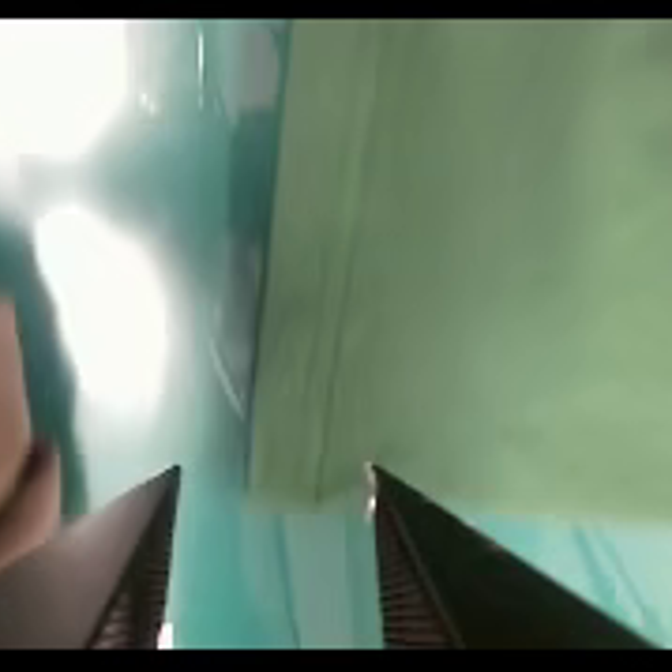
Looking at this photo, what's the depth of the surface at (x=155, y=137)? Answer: 24.3 cm
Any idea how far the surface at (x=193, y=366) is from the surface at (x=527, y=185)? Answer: 10.8 cm
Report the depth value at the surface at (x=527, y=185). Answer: 24.7 cm
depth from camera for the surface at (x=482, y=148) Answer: 24.2 cm
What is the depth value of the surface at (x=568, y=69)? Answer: 23.7 cm
